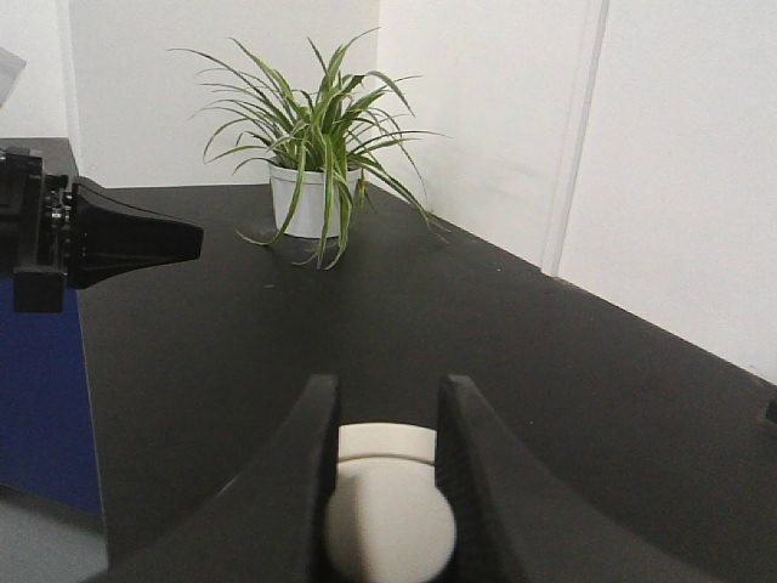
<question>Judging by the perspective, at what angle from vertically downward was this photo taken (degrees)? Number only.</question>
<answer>67</answer>
